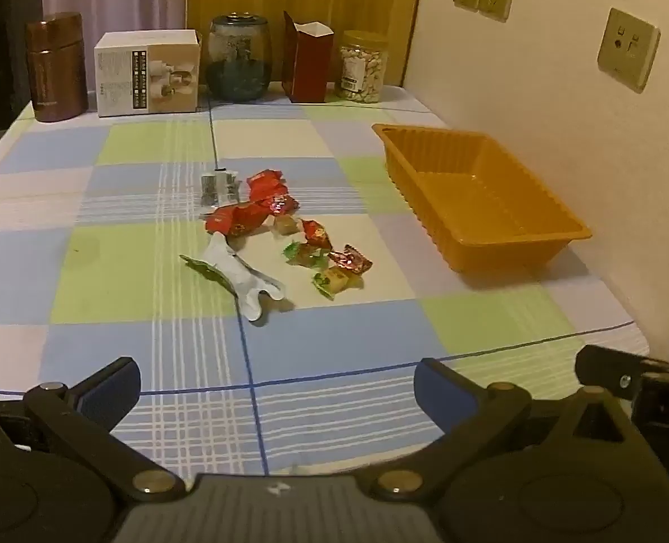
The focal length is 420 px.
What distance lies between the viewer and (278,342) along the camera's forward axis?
35.3 centimetres

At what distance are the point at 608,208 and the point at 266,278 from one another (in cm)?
45.9

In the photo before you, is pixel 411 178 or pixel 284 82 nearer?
pixel 411 178

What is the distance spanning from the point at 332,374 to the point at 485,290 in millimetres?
208

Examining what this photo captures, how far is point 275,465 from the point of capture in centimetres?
27.0

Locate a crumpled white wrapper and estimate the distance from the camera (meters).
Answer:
(244, 281), 0.373 meters

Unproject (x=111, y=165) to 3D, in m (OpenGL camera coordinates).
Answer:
(-0.311, 0.149, -0.519)

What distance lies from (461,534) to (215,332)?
0.32m

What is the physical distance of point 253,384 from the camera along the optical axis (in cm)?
31.7

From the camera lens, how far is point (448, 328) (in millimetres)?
395

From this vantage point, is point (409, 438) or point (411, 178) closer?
point (409, 438)

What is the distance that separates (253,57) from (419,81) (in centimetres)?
39.4

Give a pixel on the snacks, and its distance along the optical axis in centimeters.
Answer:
[284,236], 46.2 centimeters

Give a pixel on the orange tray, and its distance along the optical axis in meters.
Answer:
(565,236), 0.434 meters

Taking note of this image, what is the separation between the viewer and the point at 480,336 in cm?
39.1

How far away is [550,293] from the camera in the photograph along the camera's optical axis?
0.46 metres

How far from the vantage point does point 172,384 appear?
0.30 meters

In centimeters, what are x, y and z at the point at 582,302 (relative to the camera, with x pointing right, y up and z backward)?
(31.0, -3.9, -45.6)

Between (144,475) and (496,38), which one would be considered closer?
(144,475)

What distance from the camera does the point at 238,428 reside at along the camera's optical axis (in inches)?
11.30
